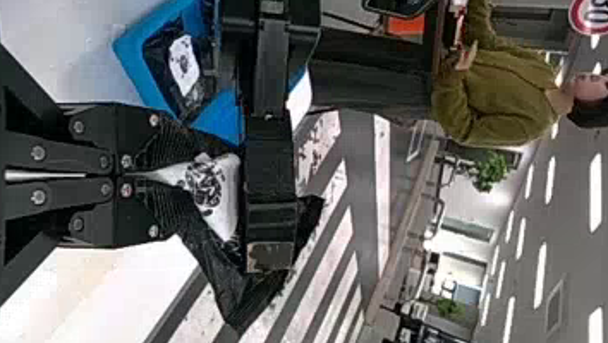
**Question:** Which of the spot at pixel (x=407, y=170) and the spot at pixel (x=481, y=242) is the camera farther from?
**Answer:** the spot at pixel (x=481, y=242)

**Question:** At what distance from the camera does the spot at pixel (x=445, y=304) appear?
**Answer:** approximately 9.64 m

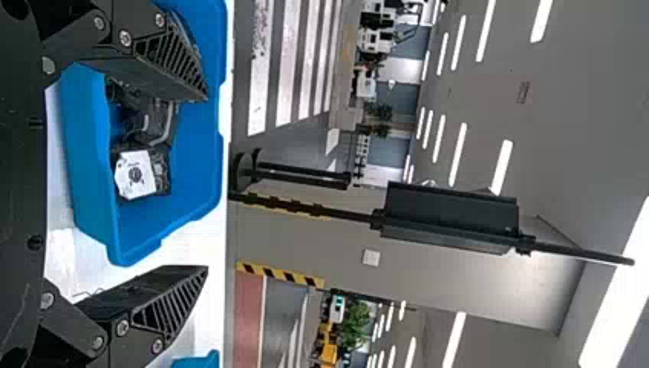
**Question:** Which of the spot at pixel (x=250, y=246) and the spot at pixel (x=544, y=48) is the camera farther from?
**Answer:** the spot at pixel (x=544, y=48)

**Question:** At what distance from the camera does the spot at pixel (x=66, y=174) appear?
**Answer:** approximately 0.35 m

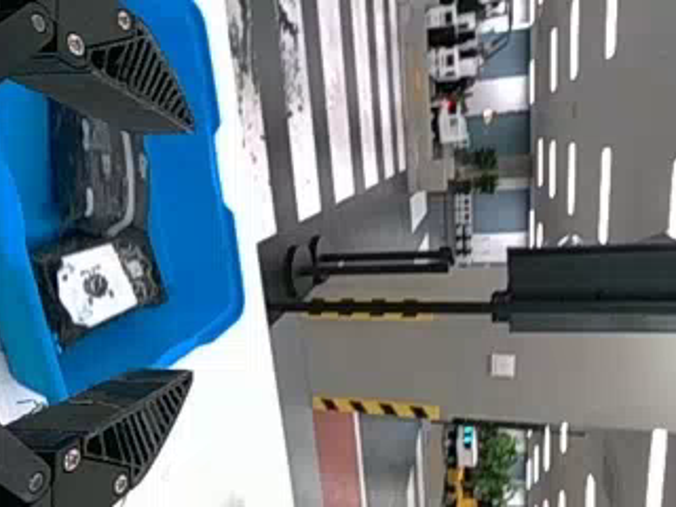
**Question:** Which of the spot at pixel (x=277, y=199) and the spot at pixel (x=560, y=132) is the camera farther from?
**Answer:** the spot at pixel (x=560, y=132)

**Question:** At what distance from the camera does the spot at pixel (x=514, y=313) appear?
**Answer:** approximately 1.64 m

